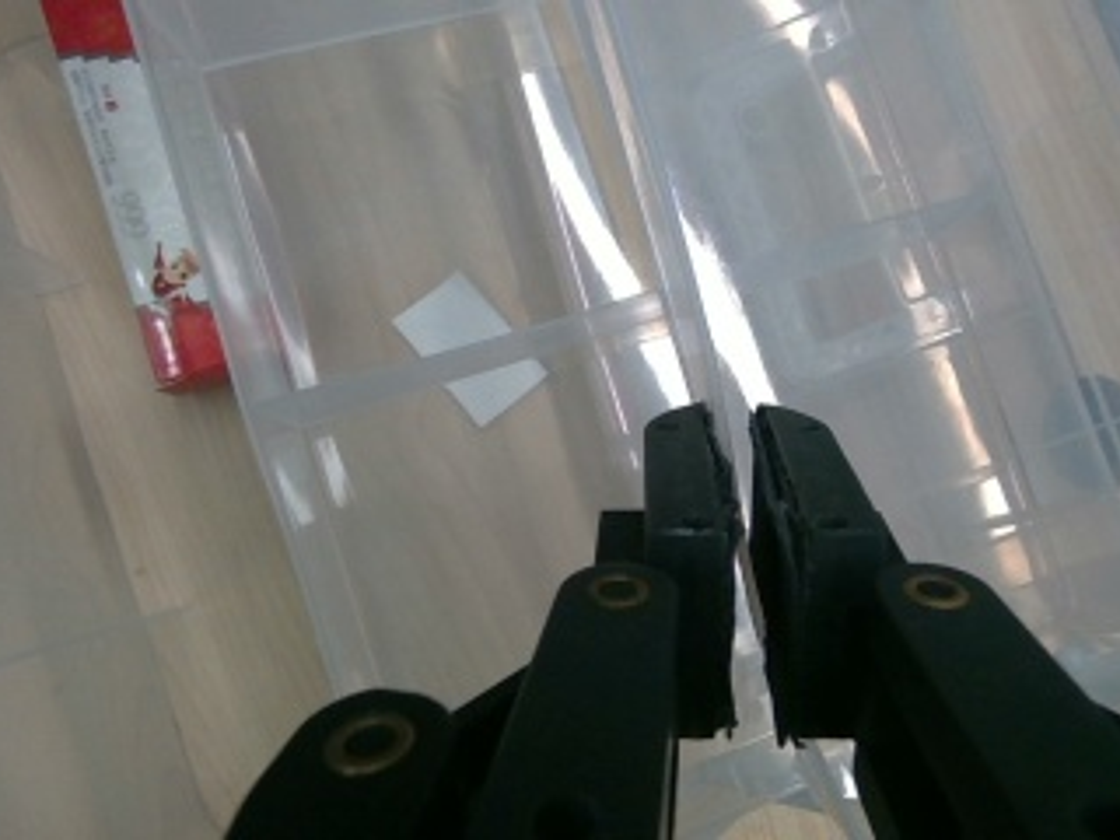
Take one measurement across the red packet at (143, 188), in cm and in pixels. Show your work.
Real span ≈ 2.4 cm
Edges: (104, 201), (174, 179)
Span in pixels = √((174 - 104)² + (201 - 179)²) = 73 px
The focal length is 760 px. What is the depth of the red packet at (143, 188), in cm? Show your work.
Distance from the camera = focal length × real span / span in pixels = 760 × 2.4 / 73 = 25.0 cm
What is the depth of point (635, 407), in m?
0.295
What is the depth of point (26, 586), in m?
0.255
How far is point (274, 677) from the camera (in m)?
0.265
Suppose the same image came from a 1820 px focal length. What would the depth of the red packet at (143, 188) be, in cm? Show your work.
Distance from the camera = focal length × real span / span in pixels = 1820 × 2.4 / 73 = 59.8 cm
